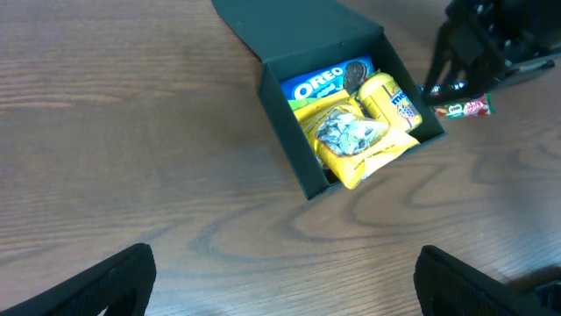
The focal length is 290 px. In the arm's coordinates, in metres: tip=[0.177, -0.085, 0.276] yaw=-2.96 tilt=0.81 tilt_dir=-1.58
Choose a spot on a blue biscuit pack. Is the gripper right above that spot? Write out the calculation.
Blue biscuit pack: pixel (318, 83)
Going straight down, the gripper lands at: (236, 258)
Offset right in the picture ≈ 0.107 m
Offset up in the picture ≈ 0.252 m
Picture right, in the arm's axes = (cos(yaw), sin(yaw)) = (cos(-2.96), sin(-2.96)) = (-0.984, -0.181)
Picture up, in the arm's axes = (-sin(yaw), cos(yaw)) = (0.181, -0.984)
Move = offset right × picture right + offset up × picture up = 0.107 × (-0.984, -0.181) + 0.252 × (0.181, -0.984) = (-0.060, -0.267) m
Goal = tip + move = (0.177, -0.085) + (-0.060, -0.267) = (0.117, -0.352) m
Distance to move = √((-0.060)² + (-0.267)²) = 0.274 m
Lined up (within 0.02 m)? 0.274 ≥ 0.02, so no
